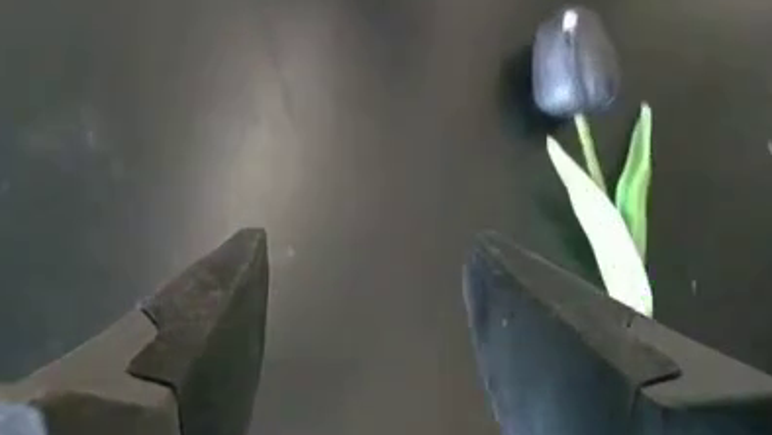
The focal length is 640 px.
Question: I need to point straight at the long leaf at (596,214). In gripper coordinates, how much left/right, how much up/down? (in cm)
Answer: right by 10.6 cm / down by 5.8 cm

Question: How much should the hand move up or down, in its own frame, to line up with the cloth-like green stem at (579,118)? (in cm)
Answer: down by 2.9 cm

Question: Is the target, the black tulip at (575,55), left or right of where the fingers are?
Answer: right

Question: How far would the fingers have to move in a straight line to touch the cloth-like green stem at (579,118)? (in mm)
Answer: approximately 215 mm

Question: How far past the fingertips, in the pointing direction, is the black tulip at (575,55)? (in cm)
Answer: approximately 16.6 cm

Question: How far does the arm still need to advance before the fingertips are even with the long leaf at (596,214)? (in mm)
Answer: approximately 141 mm

